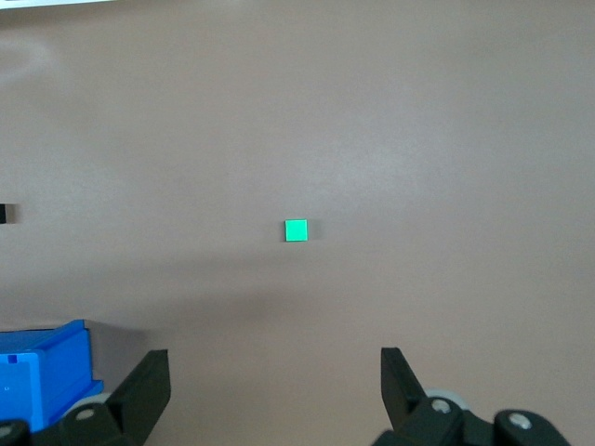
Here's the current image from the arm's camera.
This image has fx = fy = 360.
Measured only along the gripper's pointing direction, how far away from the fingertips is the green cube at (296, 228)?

44.4 cm

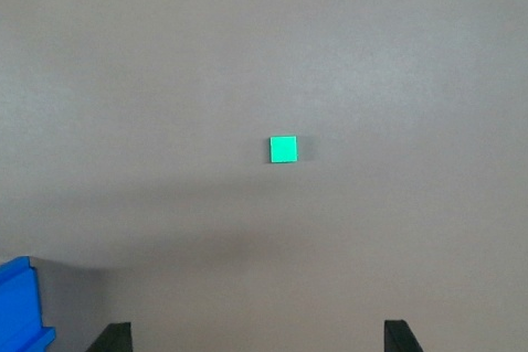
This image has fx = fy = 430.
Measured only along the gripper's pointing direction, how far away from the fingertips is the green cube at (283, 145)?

43.3 cm

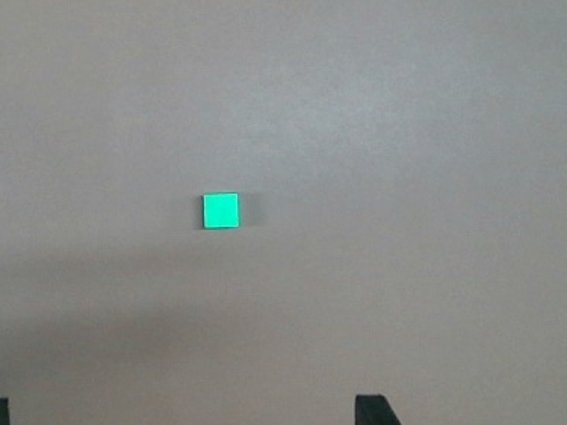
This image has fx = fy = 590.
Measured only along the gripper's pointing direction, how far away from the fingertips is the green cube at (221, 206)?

45.0 cm

